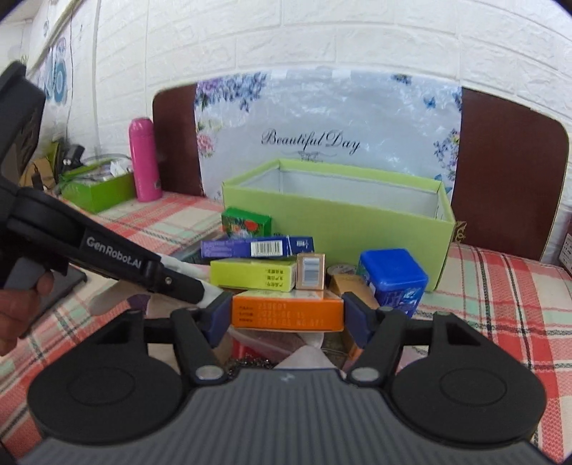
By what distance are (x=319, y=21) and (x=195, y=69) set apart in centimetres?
28.3

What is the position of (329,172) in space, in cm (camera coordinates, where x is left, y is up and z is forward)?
(-6.9, 9.4, 42.1)

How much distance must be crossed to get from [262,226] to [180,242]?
153 mm

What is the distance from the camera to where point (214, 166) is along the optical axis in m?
0.521

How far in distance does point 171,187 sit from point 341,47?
494 millimetres

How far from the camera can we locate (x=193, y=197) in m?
0.556

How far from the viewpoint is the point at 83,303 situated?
0.248m

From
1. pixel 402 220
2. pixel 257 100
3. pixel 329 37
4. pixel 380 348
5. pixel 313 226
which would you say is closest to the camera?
pixel 380 348

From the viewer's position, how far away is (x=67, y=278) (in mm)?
273

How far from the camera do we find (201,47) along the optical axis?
0.444 m

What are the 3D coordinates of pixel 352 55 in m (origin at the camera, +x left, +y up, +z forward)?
(-0.105, 0.281, 0.348)

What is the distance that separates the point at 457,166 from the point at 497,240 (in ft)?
0.473

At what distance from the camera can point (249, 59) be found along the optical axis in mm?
421

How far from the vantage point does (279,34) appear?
37.7cm

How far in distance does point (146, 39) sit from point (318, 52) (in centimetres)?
48.6

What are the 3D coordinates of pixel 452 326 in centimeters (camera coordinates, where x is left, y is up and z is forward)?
(-5.7, -3.3, 7.4)

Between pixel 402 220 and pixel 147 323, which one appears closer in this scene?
pixel 147 323

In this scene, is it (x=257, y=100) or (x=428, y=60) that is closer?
(x=428, y=60)

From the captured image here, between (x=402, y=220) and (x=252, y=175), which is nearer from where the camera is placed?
(x=402, y=220)

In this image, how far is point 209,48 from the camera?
0.439m

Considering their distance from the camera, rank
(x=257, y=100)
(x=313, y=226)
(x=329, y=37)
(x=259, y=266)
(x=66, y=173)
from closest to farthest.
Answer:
(x=259, y=266) < (x=313, y=226) < (x=329, y=37) < (x=257, y=100) < (x=66, y=173)

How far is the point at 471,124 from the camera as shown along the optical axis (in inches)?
11.64

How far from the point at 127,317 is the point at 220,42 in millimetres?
543
